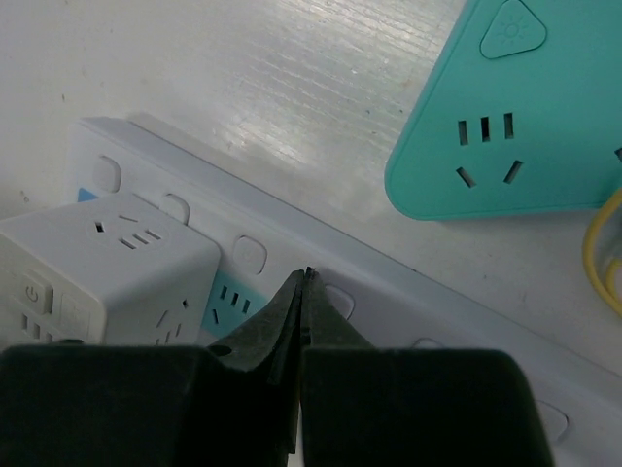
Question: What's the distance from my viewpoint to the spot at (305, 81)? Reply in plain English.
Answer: The distance from the camera to the spot at (305, 81) is 16.5 cm.

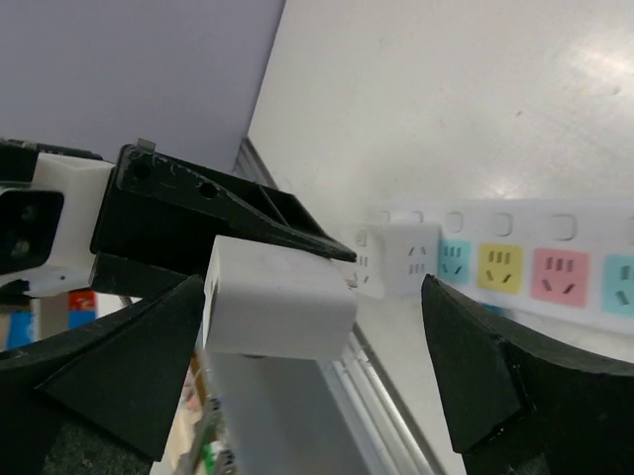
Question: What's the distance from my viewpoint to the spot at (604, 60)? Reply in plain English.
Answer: The distance from the camera to the spot at (604, 60) is 25.1 cm.

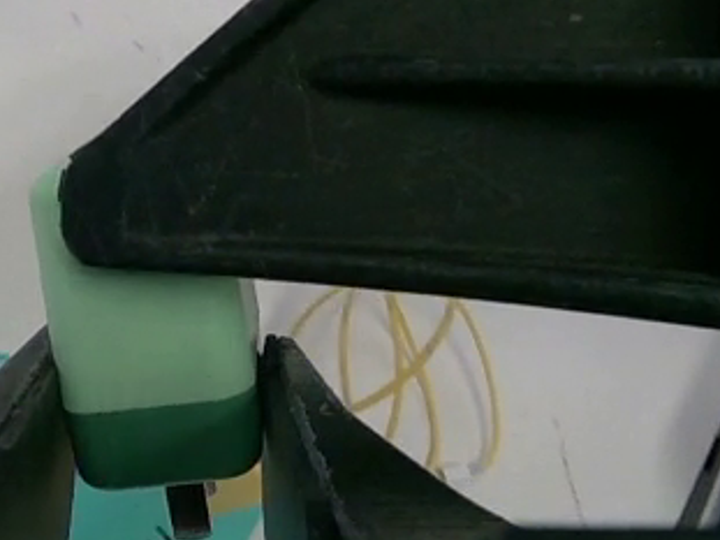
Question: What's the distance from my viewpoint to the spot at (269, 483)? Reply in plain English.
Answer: The distance from the camera to the spot at (269, 483) is 12.5 cm.

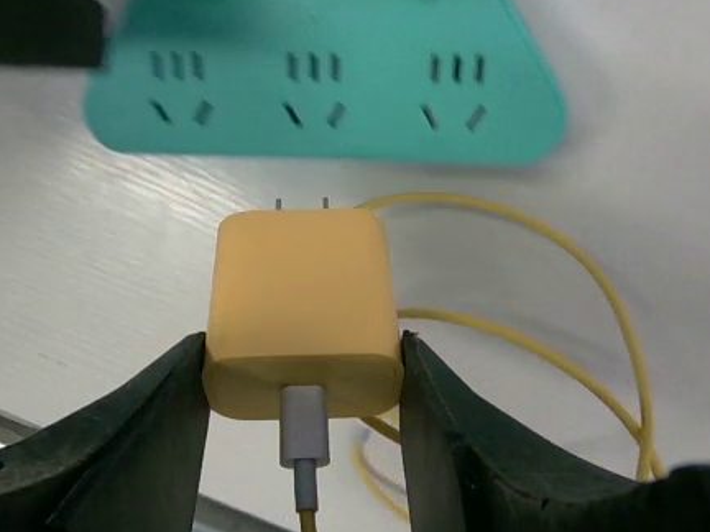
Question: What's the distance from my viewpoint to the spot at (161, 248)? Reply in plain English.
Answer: The distance from the camera to the spot at (161, 248) is 24.6 cm.

